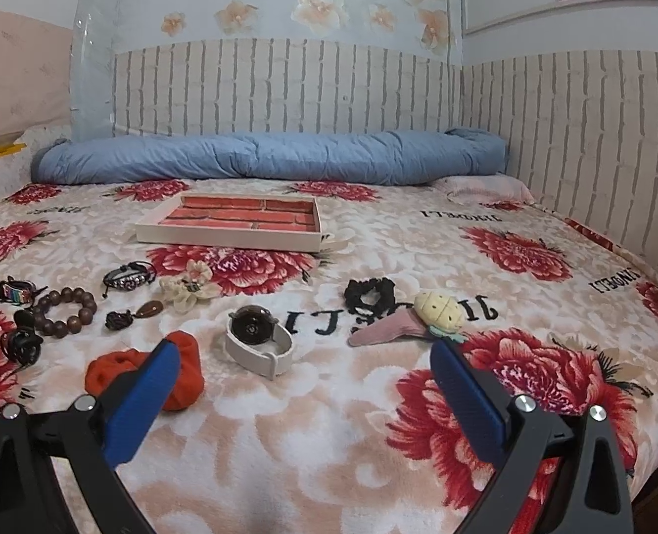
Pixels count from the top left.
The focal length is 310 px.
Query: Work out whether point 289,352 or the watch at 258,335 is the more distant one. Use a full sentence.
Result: Of point 289,352 and the watch at 258,335, the camera is farther from the watch at 258,335.
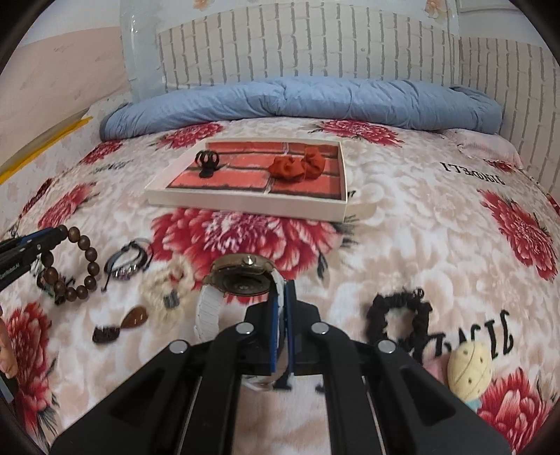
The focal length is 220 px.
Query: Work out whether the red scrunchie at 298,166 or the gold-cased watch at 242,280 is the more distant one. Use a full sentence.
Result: Of the red scrunchie at 298,166 and the gold-cased watch at 242,280, the camera is farther from the red scrunchie.
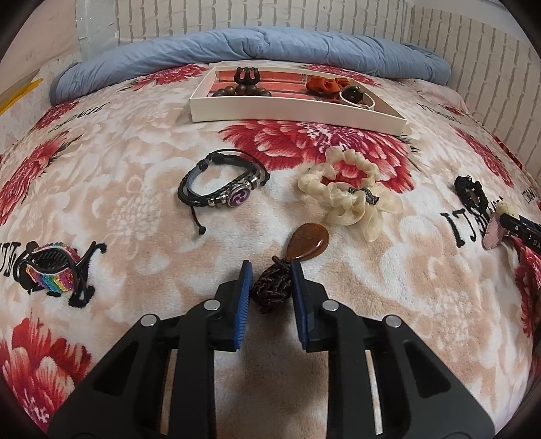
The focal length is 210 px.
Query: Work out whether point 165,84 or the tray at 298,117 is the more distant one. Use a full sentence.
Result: Of point 165,84 and the tray at 298,117, the camera is farther from point 165,84.
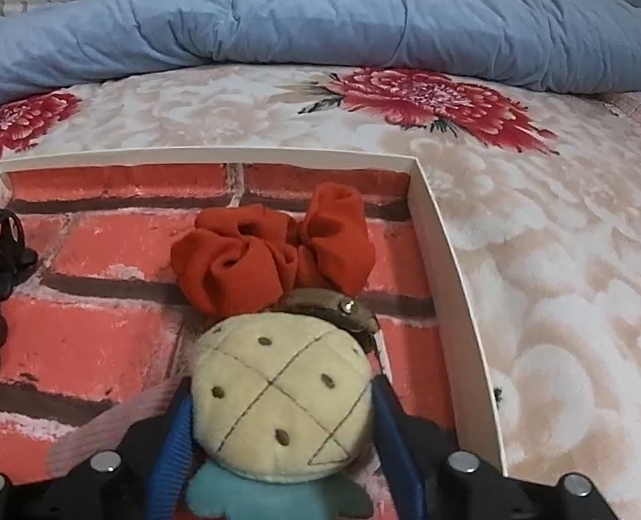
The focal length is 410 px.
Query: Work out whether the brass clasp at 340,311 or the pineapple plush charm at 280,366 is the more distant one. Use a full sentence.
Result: Of the brass clasp at 340,311 and the pineapple plush charm at 280,366, the camera is farther from the brass clasp.
